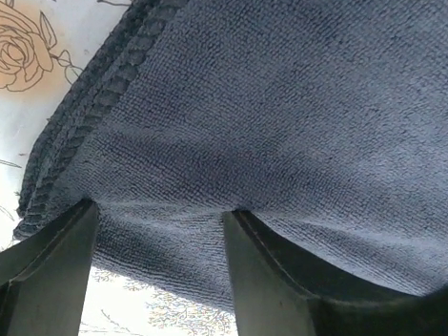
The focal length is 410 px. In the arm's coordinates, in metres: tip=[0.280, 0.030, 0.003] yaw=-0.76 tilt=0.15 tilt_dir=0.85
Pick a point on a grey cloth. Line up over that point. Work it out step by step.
Grey cloth: pixel (325, 104)
Going straight down, the gripper lands at: (158, 207)
Gap right in the picture ≈ 0.049 m
Gap up in the picture ≈ 0.045 m
Picture right, in the arm's axes = (cos(yaw), sin(yaw)) = (cos(-0.76), sin(-0.76)) = (0.725, -0.689)
Picture up, in the arm's axes = (-sin(yaw), cos(yaw)) = (0.689, 0.725)
Move = gap right * picture right + gap up * picture up = 0.049 * (0.725, -0.689) + 0.045 * (0.689, 0.725) = (0.067, -0.001) m
New position = tip + move = (0.280, 0.030) + (0.067, -0.001) = (0.347, 0.029) m
Length of the move = sqrt(0.067^2 + (-0.001)^2) = 0.067 m
Lined up already (within 0.02 m)? 0.067 >= 0.02, so no
